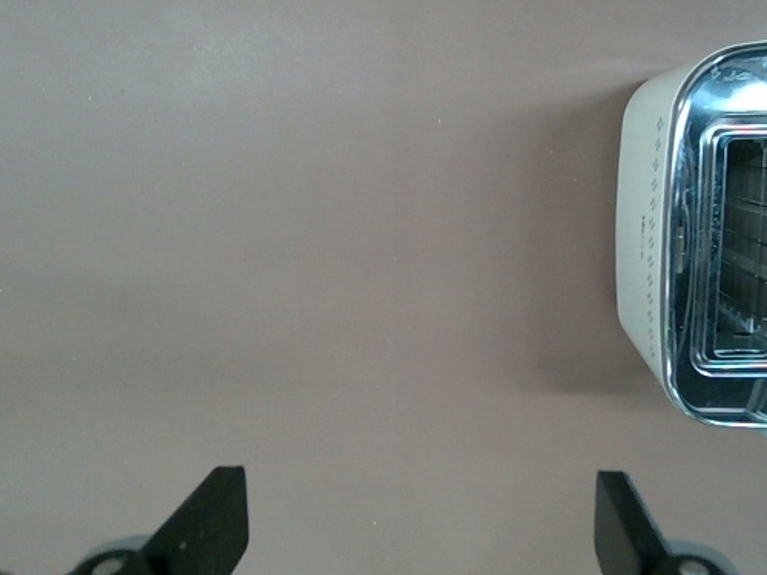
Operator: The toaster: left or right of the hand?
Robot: Right.
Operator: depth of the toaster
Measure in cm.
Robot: 39.4 cm.
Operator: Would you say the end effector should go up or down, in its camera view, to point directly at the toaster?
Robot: Up.
